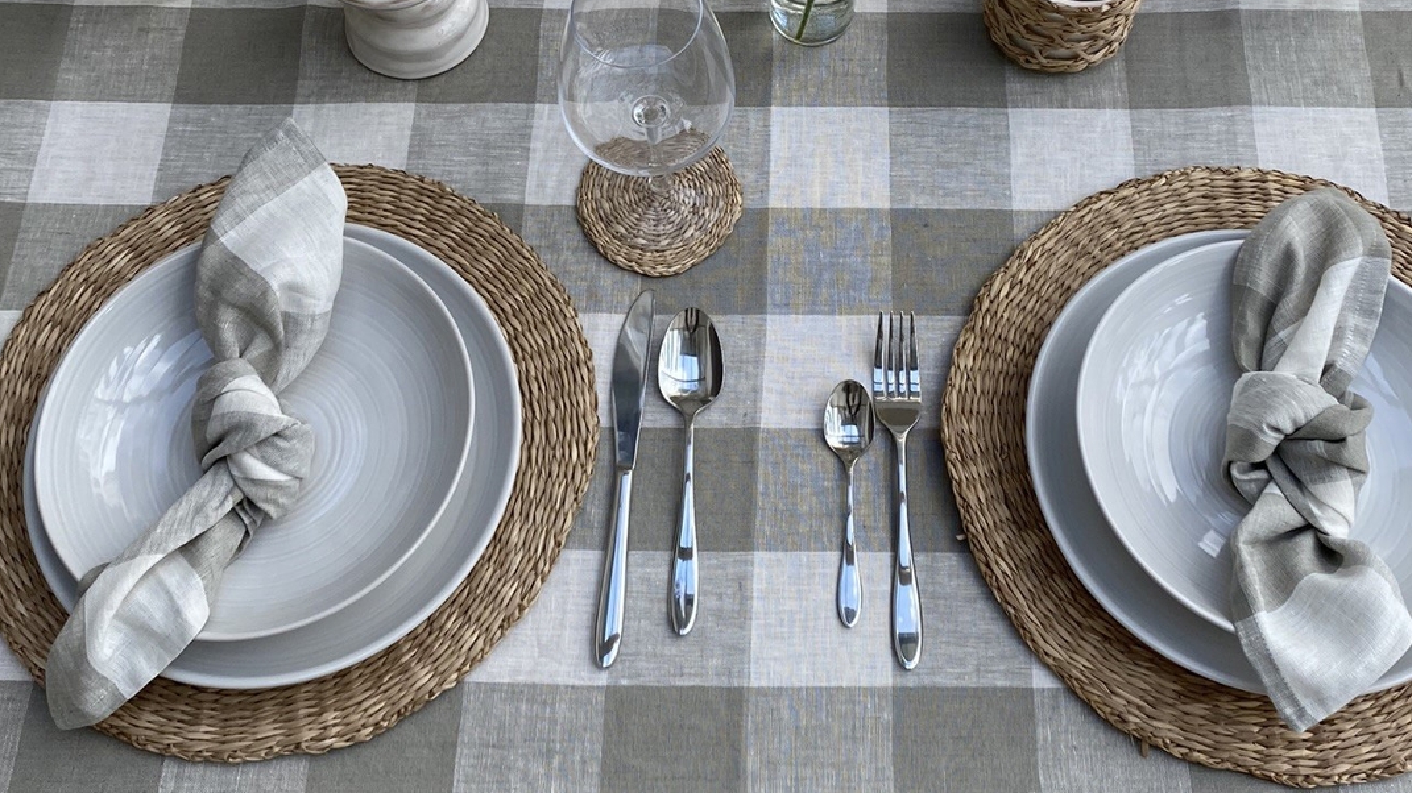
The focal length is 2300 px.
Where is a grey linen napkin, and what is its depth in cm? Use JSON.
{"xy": [230, 428], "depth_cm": 127.9}
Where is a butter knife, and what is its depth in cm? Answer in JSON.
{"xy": [626, 457], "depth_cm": 133.4}
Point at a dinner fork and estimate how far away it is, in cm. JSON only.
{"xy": [899, 420], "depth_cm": 134.8}
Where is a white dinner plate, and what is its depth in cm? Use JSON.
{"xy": [1116, 556], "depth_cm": 129.3}
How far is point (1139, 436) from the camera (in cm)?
131.7
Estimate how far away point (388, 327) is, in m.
1.361
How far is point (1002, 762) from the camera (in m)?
1.268
